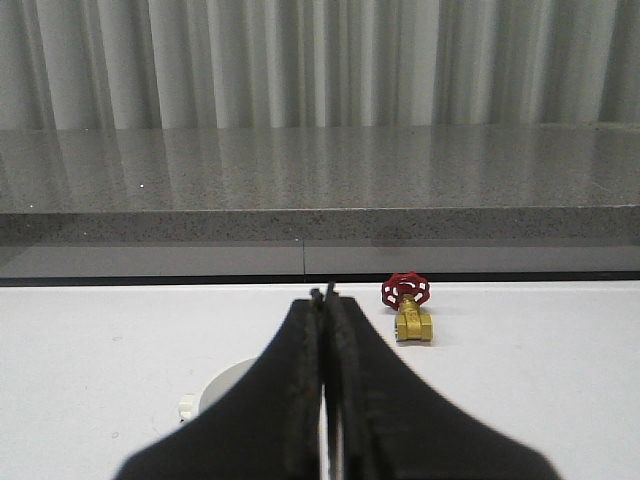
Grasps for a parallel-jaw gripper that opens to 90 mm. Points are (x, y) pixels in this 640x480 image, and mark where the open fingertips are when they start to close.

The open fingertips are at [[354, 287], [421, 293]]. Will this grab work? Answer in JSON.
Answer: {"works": false, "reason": "slips"}

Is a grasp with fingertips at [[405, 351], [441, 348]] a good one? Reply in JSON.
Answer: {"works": false, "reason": "misses"}

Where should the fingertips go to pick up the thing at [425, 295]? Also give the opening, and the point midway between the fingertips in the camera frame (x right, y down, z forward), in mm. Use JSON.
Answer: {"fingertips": [[391, 313], [424, 310]], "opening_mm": 35, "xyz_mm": [90, 97, 502]}

